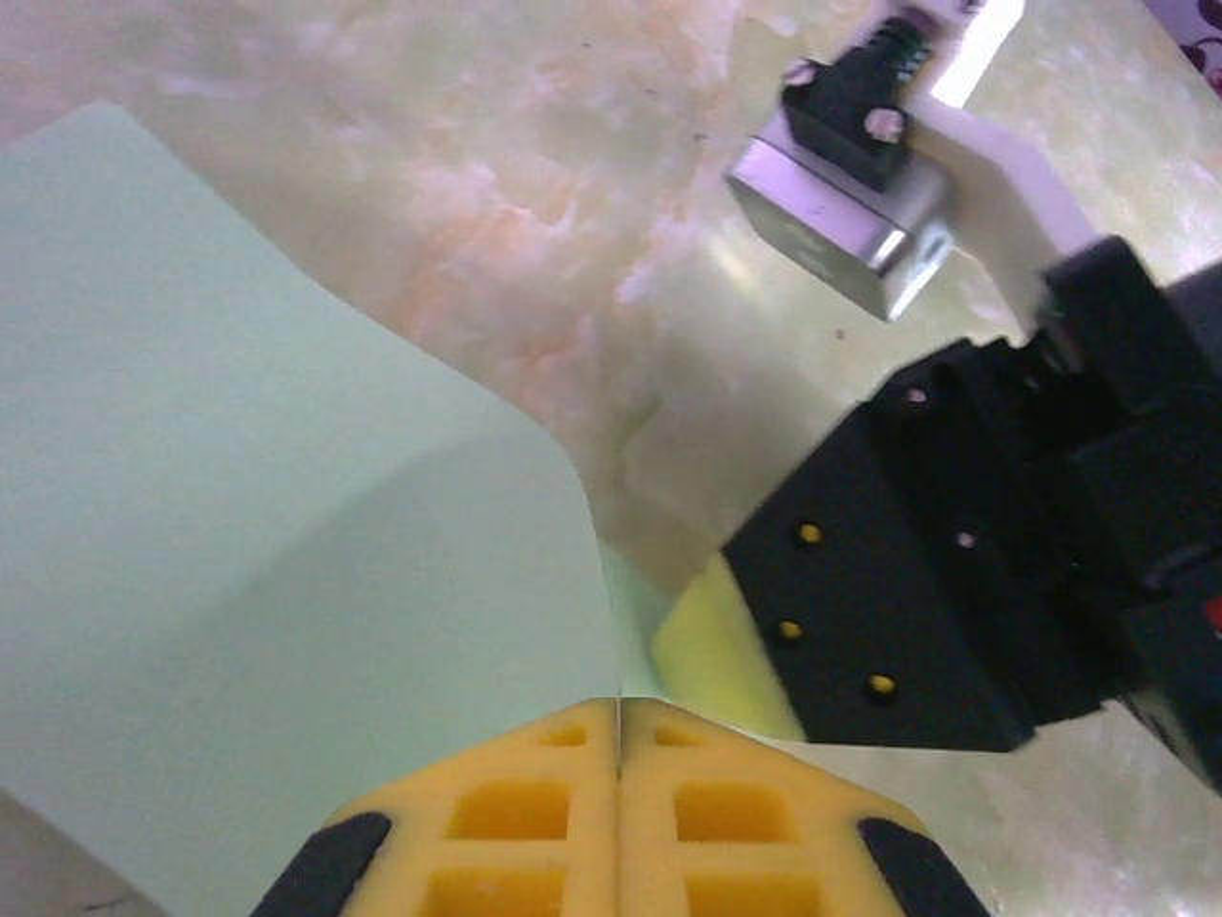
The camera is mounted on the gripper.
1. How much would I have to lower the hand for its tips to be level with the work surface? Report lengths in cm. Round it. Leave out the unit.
6
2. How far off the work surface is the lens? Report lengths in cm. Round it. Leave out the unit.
15
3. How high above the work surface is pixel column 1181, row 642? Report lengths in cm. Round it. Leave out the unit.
10
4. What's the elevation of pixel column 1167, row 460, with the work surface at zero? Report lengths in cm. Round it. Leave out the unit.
10
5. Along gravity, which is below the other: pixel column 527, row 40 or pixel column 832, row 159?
pixel column 527, row 40
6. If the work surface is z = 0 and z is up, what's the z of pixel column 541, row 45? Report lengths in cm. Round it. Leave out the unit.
0
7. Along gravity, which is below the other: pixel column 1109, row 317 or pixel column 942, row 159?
pixel column 942, row 159
